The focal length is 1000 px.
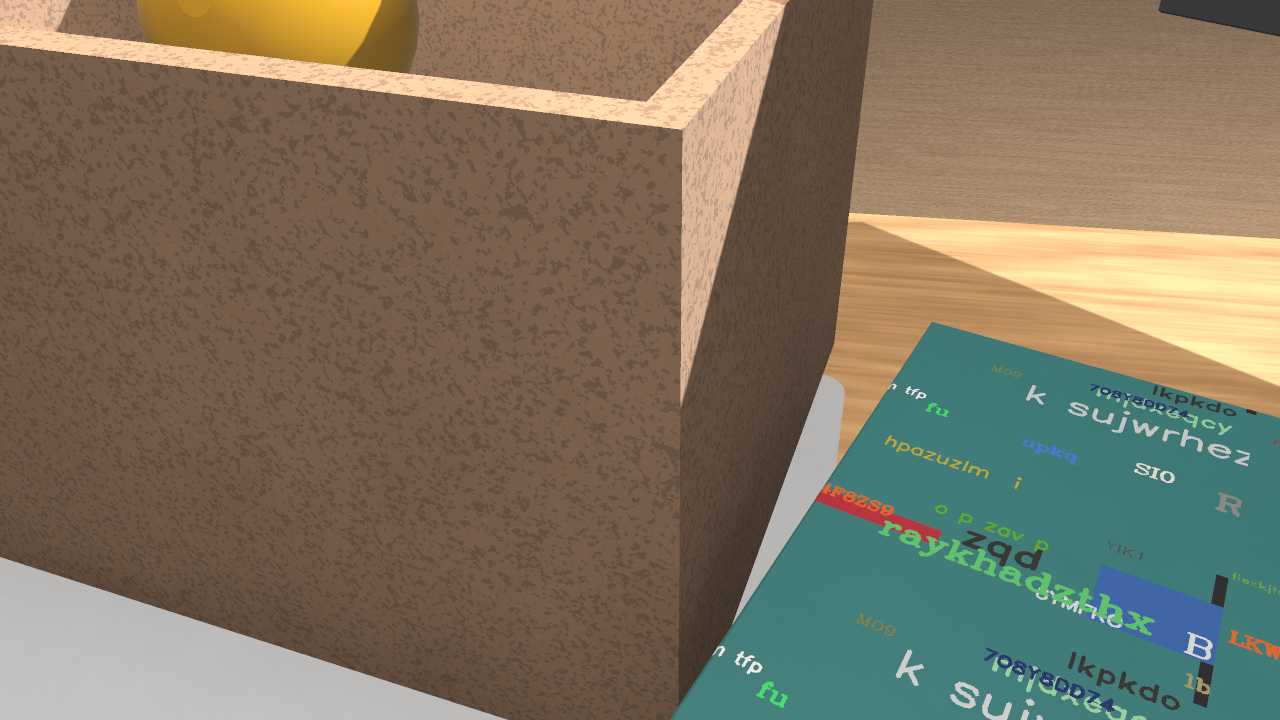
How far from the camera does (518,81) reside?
0.376 m

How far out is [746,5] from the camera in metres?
0.203

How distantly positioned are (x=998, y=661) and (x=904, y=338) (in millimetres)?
208

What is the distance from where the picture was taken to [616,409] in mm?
189

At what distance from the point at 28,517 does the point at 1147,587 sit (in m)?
0.302

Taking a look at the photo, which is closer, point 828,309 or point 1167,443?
point 1167,443

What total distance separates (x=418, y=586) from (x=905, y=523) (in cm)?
12.0

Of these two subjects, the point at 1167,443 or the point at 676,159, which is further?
the point at 1167,443

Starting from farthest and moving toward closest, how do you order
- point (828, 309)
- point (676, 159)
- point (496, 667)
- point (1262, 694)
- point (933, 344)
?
point (828, 309) → point (933, 344) → point (496, 667) → point (1262, 694) → point (676, 159)

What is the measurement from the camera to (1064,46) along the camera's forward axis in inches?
106.08

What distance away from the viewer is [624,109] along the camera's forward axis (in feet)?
0.521

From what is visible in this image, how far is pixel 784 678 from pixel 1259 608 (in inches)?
4.29

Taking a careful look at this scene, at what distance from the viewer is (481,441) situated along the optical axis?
207mm

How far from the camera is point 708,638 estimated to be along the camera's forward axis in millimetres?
256

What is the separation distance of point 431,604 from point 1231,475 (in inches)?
8.12

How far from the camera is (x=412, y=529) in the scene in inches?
9.14

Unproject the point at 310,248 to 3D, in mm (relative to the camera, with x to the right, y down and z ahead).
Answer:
(-63, -21, 193)

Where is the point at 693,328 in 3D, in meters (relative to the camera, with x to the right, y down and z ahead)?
(0.010, -0.006, 0.181)

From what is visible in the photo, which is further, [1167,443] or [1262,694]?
[1167,443]

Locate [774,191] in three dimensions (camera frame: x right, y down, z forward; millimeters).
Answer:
(31, -38, 228)

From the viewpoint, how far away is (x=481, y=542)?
8.89 inches

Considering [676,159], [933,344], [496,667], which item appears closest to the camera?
[676,159]

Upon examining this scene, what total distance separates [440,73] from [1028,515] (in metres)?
0.266
